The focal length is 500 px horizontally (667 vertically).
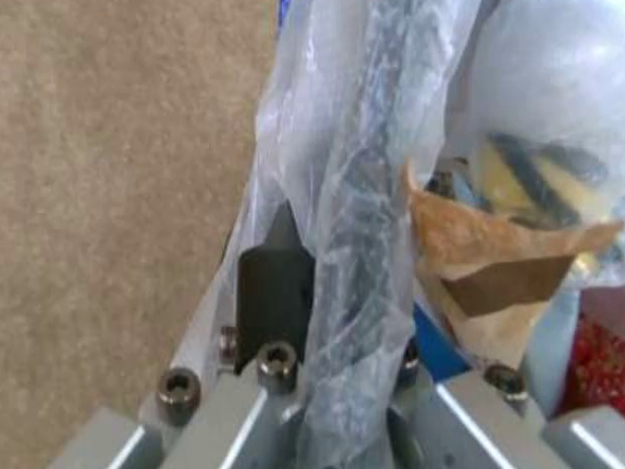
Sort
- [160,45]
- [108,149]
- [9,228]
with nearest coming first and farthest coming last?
[9,228]
[108,149]
[160,45]

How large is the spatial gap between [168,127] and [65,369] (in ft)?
0.678

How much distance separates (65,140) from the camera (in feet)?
1.522

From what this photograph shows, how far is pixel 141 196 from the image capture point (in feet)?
1.539

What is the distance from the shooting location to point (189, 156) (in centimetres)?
49.7

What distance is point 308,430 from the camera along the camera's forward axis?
0.099 meters

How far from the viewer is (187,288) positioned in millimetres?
455

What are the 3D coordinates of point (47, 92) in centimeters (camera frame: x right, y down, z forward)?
(-27.0, -10.8, 47.3)

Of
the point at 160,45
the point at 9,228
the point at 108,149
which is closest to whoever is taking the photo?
the point at 9,228

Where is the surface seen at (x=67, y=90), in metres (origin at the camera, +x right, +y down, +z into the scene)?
(-0.252, -0.111, 0.480)

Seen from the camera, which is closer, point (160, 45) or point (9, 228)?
point (9, 228)

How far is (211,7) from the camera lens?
1.843 feet

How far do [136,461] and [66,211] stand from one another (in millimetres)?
420

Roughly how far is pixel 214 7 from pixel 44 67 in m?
0.195

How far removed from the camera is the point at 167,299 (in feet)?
1.466

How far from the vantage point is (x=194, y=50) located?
21.14 inches

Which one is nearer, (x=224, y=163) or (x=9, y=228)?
(x=9, y=228)

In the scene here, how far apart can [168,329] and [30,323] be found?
120 millimetres

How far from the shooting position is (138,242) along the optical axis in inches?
17.92

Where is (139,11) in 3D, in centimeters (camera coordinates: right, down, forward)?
(-19.4, -18.7, 53.3)

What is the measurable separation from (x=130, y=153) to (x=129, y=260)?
8.6 centimetres

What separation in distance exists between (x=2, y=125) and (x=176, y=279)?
0.207 metres
